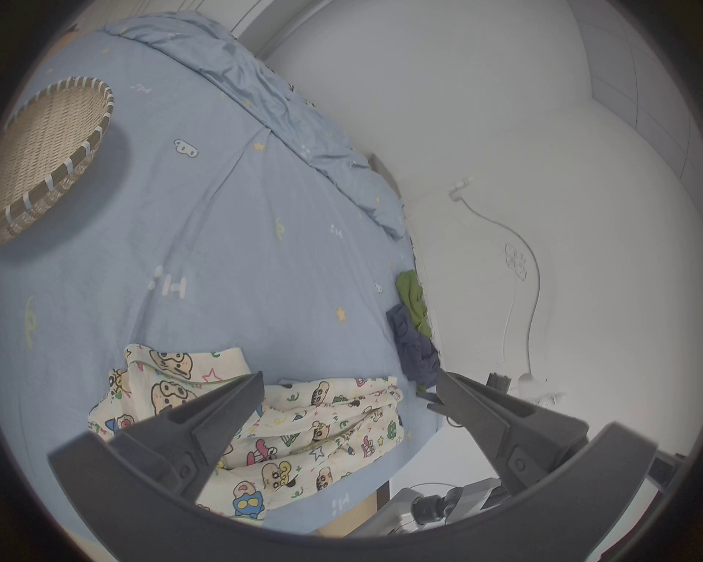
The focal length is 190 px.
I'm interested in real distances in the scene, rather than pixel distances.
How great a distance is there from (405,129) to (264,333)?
5.838 feet

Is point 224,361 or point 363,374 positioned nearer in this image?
point 224,361

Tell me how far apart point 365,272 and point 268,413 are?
1.535ft

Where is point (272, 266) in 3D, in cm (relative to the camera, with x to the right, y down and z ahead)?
(-14.0, -2.7, 32.3)

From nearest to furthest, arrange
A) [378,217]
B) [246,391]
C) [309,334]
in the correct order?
[246,391], [309,334], [378,217]

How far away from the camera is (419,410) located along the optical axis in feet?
1.895

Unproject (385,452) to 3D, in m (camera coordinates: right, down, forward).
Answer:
(0.081, 0.406, 0.352)

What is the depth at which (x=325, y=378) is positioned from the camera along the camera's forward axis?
33.1 centimetres

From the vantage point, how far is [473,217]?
104.3cm

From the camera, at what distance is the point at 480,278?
907 millimetres

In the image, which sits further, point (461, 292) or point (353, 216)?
point (461, 292)

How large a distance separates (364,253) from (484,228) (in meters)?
0.850

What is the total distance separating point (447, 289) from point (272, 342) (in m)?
0.992

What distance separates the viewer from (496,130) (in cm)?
111.9

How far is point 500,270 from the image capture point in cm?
84.7

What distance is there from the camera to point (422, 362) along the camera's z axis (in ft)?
1.901

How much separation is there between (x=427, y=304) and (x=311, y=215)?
0.855m

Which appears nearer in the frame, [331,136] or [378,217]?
[331,136]

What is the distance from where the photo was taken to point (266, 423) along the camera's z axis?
0.613ft

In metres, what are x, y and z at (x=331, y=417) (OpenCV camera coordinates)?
(-0.033, 0.231, 0.280)

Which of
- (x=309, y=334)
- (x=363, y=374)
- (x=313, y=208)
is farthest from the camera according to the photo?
(x=313, y=208)

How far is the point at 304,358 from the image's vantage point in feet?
1.021

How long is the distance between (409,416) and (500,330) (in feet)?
2.062
